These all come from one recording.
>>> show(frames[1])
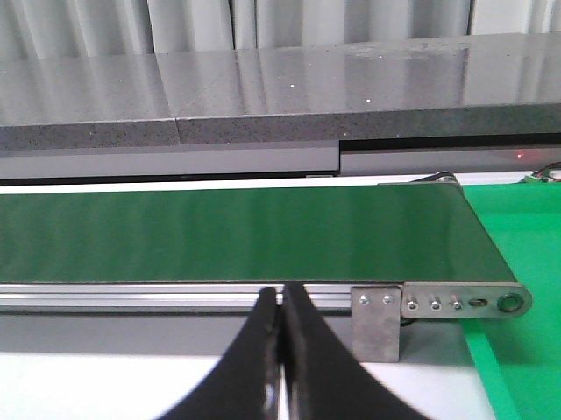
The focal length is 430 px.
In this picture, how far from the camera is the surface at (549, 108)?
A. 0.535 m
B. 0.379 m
A
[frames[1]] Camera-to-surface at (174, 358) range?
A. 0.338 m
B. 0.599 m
A
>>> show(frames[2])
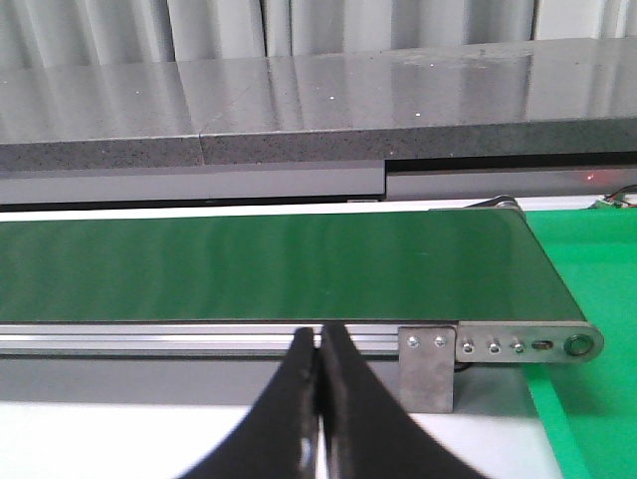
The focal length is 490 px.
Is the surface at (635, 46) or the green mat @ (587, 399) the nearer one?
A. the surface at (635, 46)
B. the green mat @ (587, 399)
B
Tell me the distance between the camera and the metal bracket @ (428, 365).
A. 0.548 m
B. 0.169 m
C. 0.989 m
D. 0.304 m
D
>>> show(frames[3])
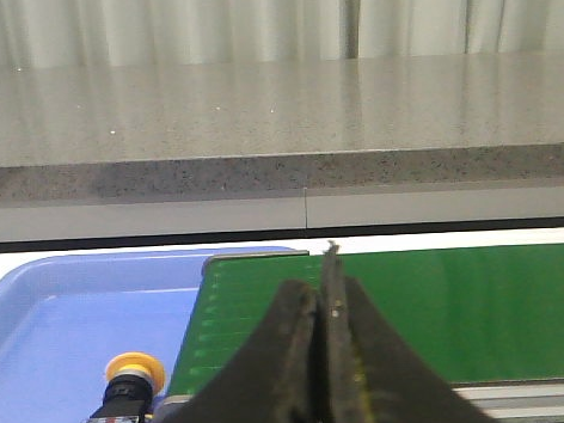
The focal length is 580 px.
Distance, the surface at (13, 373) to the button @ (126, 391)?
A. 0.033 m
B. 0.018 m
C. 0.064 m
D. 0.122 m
D
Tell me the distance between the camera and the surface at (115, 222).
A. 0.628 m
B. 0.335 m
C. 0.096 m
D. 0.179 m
A
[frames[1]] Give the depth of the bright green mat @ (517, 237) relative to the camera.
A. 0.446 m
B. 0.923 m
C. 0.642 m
A
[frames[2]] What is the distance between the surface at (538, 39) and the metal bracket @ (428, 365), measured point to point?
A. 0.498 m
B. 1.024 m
B
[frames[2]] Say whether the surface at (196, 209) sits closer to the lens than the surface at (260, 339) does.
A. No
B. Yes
A
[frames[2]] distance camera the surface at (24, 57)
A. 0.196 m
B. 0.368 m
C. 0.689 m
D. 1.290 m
D
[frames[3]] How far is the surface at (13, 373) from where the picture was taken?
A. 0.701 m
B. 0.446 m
B
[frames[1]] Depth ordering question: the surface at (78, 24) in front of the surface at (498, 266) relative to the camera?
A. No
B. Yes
A
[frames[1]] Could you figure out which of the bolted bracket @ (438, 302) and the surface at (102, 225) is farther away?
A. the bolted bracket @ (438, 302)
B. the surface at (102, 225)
B
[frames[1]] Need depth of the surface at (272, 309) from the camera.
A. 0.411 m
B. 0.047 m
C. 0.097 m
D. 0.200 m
C
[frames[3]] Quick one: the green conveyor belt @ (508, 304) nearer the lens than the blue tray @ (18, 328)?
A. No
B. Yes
B
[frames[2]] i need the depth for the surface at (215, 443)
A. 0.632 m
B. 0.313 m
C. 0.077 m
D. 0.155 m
B
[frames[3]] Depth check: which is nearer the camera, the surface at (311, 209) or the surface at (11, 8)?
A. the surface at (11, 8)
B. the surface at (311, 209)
B
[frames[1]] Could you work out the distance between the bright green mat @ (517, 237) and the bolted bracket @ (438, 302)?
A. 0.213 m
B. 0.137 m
A
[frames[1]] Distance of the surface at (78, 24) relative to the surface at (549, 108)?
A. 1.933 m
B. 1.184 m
B
